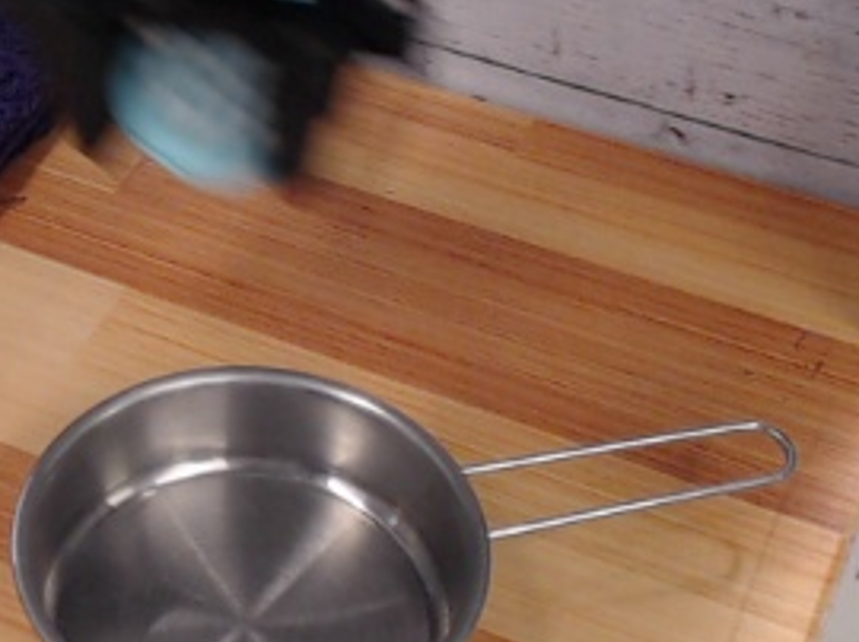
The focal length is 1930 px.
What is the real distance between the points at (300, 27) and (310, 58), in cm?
0.7
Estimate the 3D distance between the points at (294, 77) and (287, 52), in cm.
0.7
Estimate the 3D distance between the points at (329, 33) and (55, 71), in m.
0.07
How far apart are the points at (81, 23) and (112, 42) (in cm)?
2.6
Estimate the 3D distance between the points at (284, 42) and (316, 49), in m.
0.007
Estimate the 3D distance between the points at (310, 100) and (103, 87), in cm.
5.7
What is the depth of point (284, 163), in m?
0.43
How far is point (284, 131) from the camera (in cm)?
42.6
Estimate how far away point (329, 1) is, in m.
0.40
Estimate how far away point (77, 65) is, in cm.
42.9
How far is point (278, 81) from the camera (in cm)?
41.4
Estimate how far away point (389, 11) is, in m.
0.40
